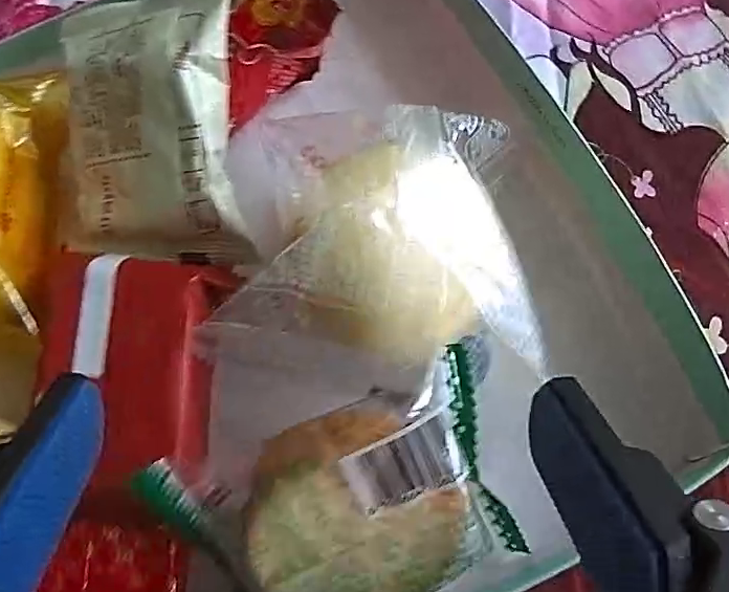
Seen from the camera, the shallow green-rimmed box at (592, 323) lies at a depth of 18.2 cm.
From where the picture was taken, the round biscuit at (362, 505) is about 13.6 cm away.
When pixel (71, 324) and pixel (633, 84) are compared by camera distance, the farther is pixel (633, 84).
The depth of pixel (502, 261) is 15.4 cm.
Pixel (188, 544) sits 16.1 cm from the camera.
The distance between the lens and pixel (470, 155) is 15.8 cm.
